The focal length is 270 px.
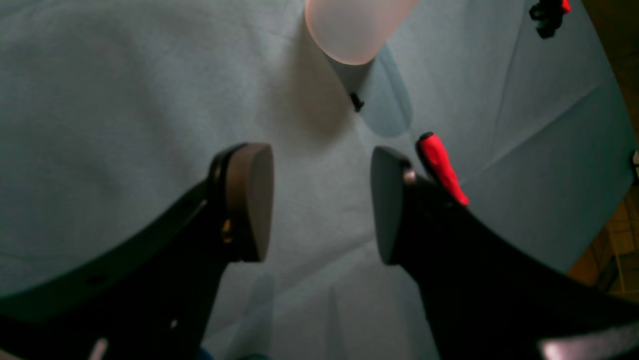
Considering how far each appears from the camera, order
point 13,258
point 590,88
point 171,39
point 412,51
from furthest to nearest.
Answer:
point 590,88 > point 412,51 > point 171,39 > point 13,258

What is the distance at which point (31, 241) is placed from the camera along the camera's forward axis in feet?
0.49

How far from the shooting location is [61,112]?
0.541ft

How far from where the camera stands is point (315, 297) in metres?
0.21

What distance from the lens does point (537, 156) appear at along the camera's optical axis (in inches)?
14.81

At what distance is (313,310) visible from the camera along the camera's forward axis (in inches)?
8.22

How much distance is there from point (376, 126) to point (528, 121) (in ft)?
0.88

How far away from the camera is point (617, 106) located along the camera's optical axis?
0.53 meters

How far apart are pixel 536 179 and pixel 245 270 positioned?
1.275 feet

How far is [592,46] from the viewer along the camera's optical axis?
0.54m

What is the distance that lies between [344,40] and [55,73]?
20.7 centimetres

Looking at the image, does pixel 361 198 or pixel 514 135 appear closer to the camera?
pixel 361 198

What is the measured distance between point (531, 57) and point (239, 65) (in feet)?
1.47

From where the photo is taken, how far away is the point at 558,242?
1.182ft

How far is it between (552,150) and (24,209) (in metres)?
0.56

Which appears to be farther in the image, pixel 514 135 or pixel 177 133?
pixel 514 135

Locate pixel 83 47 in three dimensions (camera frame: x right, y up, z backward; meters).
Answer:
(-0.154, 0.086, -0.175)

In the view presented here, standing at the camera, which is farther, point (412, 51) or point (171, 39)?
point (412, 51)

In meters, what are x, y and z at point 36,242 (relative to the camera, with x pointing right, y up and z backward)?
(-0.159, -0.035, -0.150)

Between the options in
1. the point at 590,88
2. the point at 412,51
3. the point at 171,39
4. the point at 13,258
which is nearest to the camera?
the point at 13,258

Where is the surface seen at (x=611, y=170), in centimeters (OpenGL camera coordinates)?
(50.9, 1.8, -47.1)

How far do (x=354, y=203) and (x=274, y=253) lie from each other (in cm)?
8.1

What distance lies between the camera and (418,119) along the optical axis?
0.29 metres
